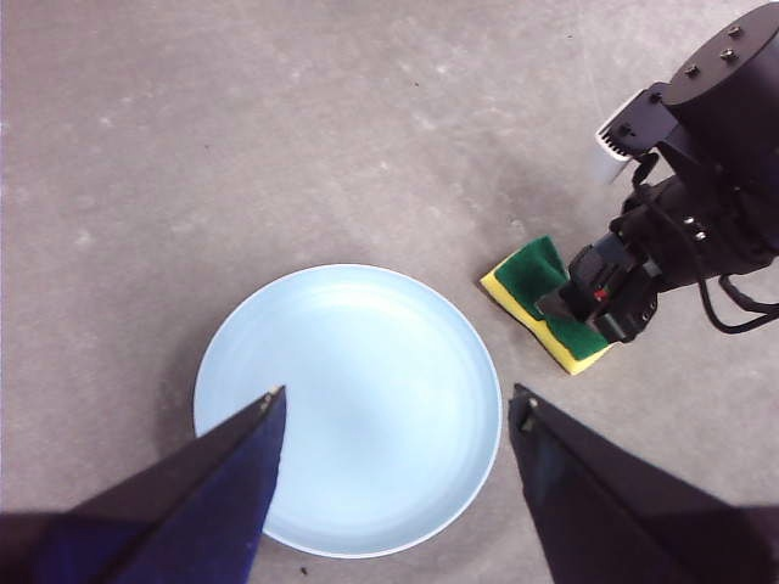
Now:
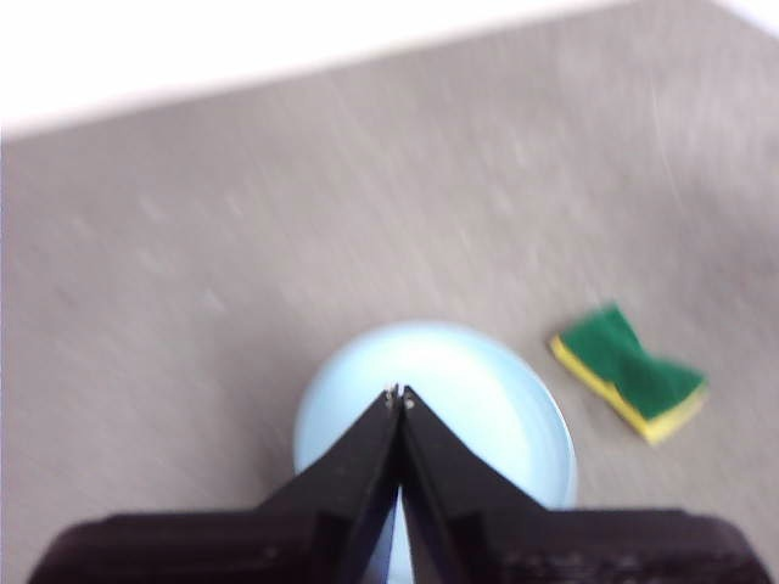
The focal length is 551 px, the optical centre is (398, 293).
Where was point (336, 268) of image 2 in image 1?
[241, 200]
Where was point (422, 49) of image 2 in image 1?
out of view
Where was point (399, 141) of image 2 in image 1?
[310, 53]
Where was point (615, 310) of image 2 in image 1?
[543, 243]
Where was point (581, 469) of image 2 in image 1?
[508, 407]
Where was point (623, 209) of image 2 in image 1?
[550, 135]
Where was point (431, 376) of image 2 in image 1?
[352, 319]
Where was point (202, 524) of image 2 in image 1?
on the gripper
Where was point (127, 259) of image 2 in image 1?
out of view
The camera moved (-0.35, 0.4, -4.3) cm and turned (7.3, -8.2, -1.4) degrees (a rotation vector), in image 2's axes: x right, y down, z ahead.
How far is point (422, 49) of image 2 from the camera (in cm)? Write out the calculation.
Same point in image 1: out of view, so can't triangulate
Estimated depth ≈ 82.3 cm
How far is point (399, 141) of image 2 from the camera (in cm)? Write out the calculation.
Same point in image 1: (310, 53)
Lens distortion: small
Corrected for the turn = (310, 53) rotated by (-7.3, 8.2, 1.4) degrees = (397, 134)
Parallax in y = 134 − 141 = -7 px, too small to triangulate
Estimated depth ≈ 68.6 cm
